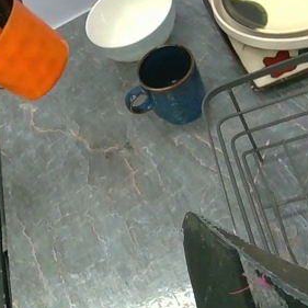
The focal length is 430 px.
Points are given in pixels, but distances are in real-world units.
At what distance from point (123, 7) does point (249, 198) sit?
1.051 feet

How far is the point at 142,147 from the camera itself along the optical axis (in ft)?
1.739

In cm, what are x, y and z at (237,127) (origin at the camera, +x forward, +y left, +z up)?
(50.5, -9.1, 2.9)

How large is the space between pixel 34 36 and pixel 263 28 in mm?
259

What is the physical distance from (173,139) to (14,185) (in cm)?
22.2

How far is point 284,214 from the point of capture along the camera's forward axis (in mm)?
442

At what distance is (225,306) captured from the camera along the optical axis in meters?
0.114

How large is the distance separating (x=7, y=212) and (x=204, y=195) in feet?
0.845

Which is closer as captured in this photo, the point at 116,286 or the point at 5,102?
the point at 116,286

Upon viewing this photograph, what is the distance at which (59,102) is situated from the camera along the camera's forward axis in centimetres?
61.3

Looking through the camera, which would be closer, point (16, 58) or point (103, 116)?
point (16, 58)

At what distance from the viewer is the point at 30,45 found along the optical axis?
429 mm

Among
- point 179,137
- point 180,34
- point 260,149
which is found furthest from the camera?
point 180,34

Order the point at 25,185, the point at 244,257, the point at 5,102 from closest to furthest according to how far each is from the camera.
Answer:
1. the point at 244,257
2. the point at 25,185
3. the point at 5,102

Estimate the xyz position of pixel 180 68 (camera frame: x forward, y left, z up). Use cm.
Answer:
(50.8, -2.8, 9.8)

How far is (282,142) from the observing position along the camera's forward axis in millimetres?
477

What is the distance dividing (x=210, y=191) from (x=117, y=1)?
300mm

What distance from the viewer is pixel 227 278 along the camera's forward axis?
0.113 m

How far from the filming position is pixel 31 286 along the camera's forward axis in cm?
48.1

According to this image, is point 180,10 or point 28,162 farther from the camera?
point 180,10

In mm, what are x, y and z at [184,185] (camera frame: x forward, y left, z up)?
(487, -32, -35)

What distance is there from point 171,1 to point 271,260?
0.483m

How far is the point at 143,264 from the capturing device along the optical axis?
456mm
